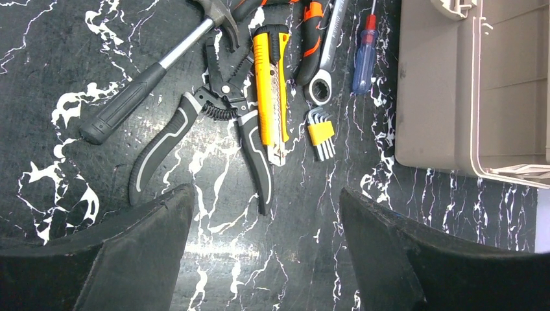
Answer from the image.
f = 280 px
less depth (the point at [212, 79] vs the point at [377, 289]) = The point at [377, 289].
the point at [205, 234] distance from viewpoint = 26 cm.
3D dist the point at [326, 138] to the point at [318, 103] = 4 cm.
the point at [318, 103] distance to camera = 31 cm.
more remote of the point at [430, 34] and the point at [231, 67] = The point at [430, 34].
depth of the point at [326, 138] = 32 cm.
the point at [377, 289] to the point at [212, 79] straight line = 22 cm.
